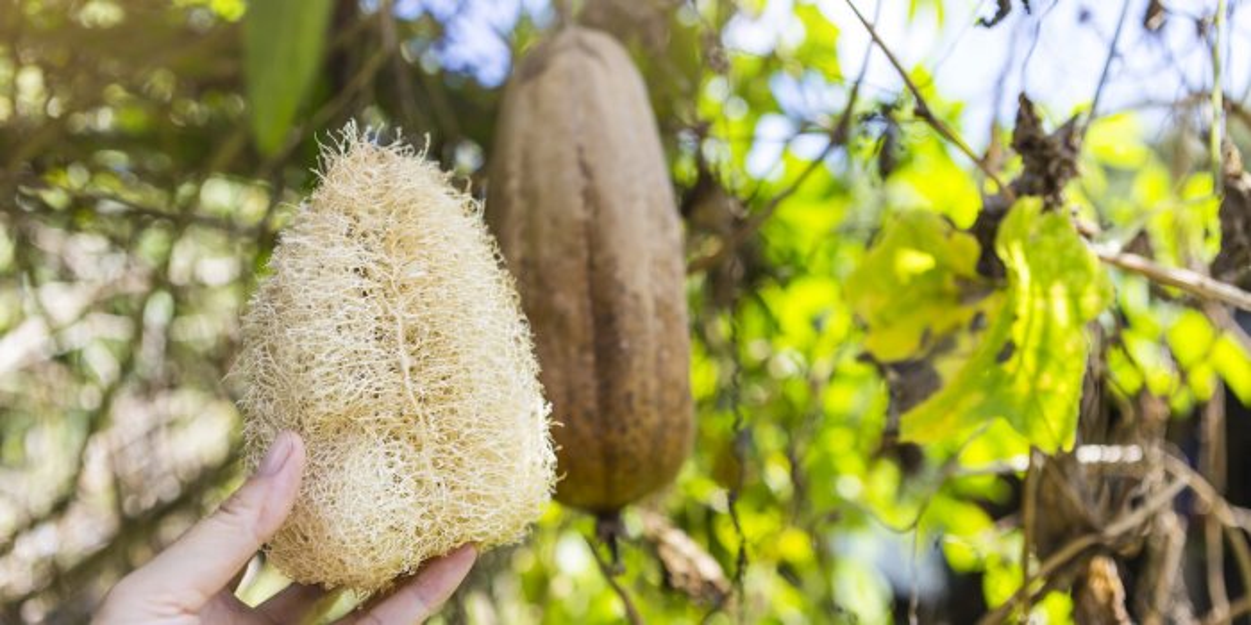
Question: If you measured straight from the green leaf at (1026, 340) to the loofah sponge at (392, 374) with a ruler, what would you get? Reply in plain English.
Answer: Taking depth into account, the green leaf at (1026, 340) and the loofah sponge at (392, 374) are 11.1 inches apart.

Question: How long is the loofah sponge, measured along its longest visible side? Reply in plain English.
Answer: Based on the photo, the length of the loofah sponge is estimated at 6.8 inches.

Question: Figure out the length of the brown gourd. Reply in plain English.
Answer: Based on the photo, the length of the brown gourd is estimated at 9.1 inches.

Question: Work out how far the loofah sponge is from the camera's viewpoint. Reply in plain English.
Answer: The loofah sponge sits 29.8 inches from the camera.

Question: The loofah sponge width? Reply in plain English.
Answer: The loofah sponge is roughly 4.6 inches across.

